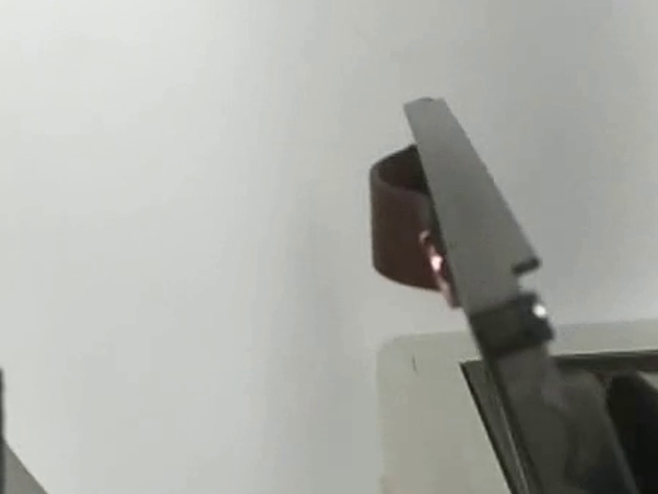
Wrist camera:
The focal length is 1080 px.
Could you tell me how far apart point 435,456 and point 107,382 really are? A rough figure will do.
I'd say 26 cm.
From the camera's point of view, is point 116,17 or point 621,425 farther away?
It's point 116,17.
From the camera's point of view, which is nearer: point 433,444 or point 46,24?
Point 433,444, by the look of it.
What distance is point 107,382 from the camera at? A rough figure will do.
Depth: 71 cm.
Between point 46,237 and point 621,425, how far is it? A rough figure will do.
Just about 57 cm.
Of point 435,456 and point 46,237, which lies nearer to the camera?
I'd say point 435,456.
